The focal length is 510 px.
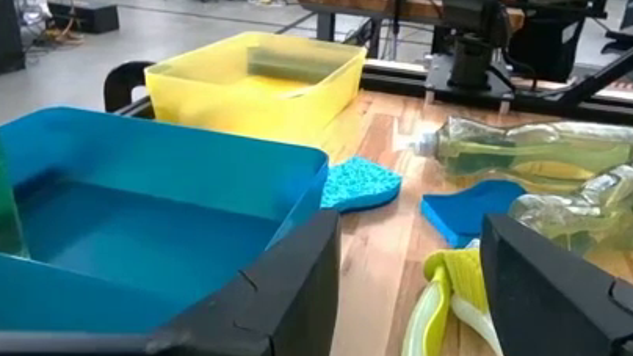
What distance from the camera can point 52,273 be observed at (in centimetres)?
26.8

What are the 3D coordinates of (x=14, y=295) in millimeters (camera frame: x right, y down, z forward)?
(-156, 61, 287)

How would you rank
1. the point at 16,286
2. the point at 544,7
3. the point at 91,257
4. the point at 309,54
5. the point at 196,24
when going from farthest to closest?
the point at 196,24, the point at 544,7, the point at 309,54, the point at 91,257, the point at 16,286

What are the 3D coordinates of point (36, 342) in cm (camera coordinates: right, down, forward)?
(-1.9, 1.1, 3.8)

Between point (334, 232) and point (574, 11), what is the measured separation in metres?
1.787

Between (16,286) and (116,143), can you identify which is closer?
(16,286)

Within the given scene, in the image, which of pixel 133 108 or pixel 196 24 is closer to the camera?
pixel 133 108

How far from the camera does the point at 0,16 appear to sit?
9.939 feet

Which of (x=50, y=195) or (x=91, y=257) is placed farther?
(x=50, y=195)

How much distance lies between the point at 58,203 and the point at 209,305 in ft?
1.398

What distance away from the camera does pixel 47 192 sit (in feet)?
1.511

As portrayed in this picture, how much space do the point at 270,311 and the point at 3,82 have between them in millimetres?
3385

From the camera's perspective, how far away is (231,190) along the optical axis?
431 millimetres

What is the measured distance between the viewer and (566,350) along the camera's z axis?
0.229 ft

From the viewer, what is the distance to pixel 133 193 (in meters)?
0.462

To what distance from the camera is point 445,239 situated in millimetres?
412

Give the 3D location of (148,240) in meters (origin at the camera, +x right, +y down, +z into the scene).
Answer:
(-0.125, 0.047, 0.402)

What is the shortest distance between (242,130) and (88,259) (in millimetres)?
215

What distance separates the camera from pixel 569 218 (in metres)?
0.357

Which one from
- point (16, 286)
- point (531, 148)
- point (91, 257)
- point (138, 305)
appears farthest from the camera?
point (531, 148)

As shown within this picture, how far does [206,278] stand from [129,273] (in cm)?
5.3

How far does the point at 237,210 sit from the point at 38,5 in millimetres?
3892

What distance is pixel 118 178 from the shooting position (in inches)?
18.20
